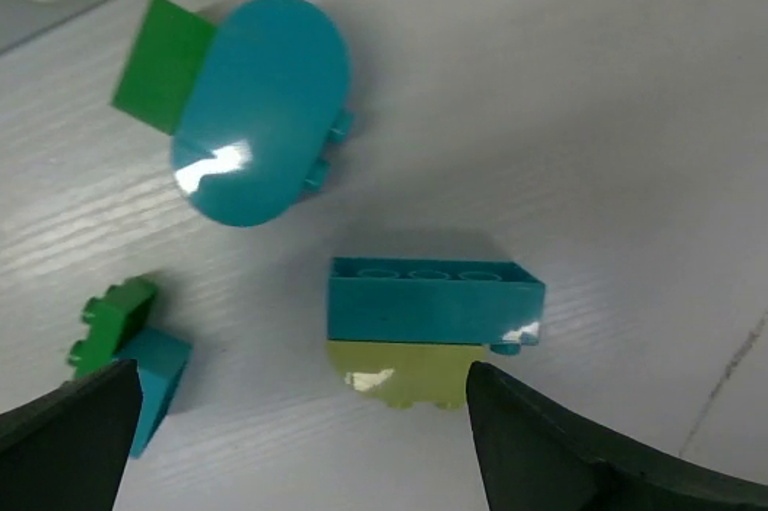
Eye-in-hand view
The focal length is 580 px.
Say whether the yellow-green brick @ (406,374) is left of the gripper. Yes or no?
No
Report the distance the yellow-green brick @ (406,374) lies ahead of the fingertips along the gripper's heading.
Approx. 0.015 m
